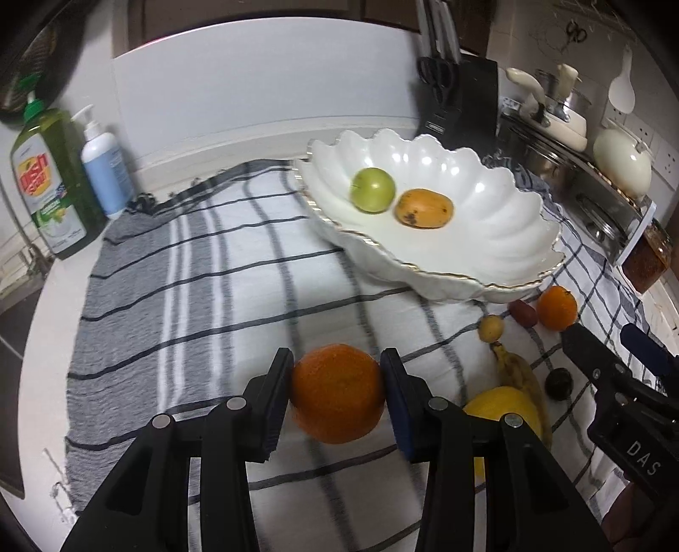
camera to the point at column 357, row 196 distance pls
Report lengths in mm. 260
Please tell me the depth of the point at column 382, row 400 as seen from the camera. Report lengths in mm. 99
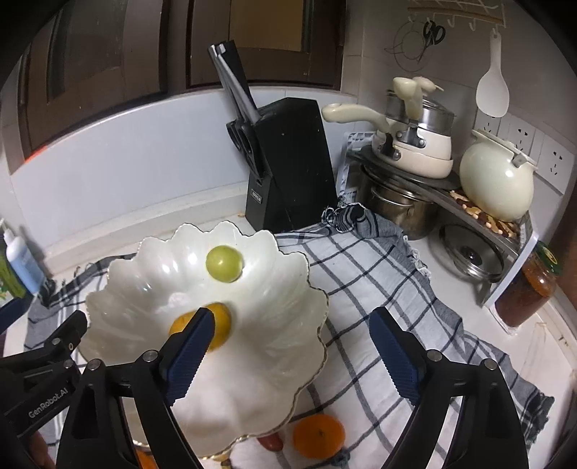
camera to the point at column 331, row 308 distance pls
Report lengths in mm. 287
Please tell me the depth of the point at column 267, row 213 as seen from the camera. Report lengths in mm. 359
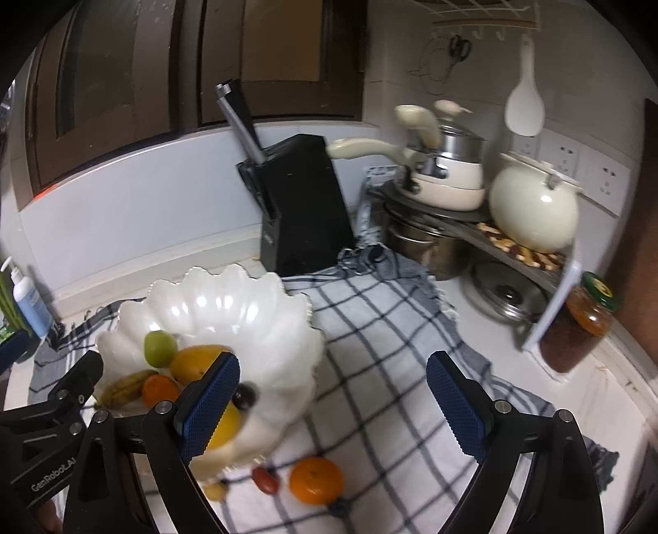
camera to the point at column 261, row 230 distance pls
Report lengths in mm. 436
Please tell me the depth of the point at column 398, row 270 as seen from the camera. Report lengths in mm. 416
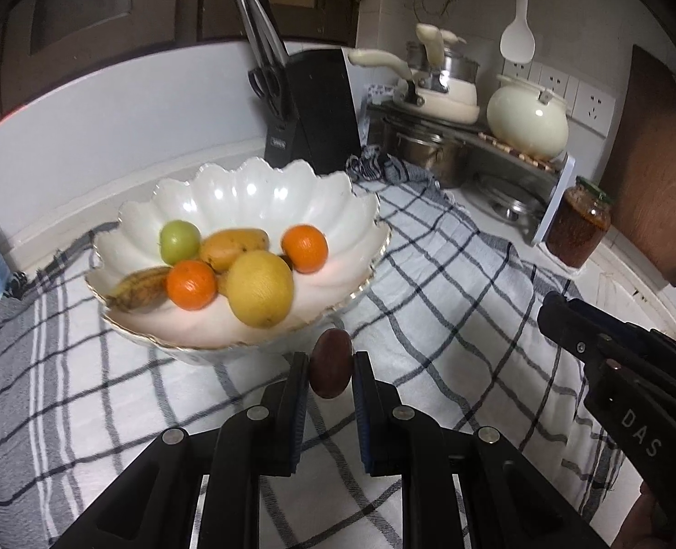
camera to the point at column 148, row 144 distance pls
Report lengths in mm. 337
Please tell me the depth of the point at column 208, row 462 as seen from the camera. Report lengths in mm. 61
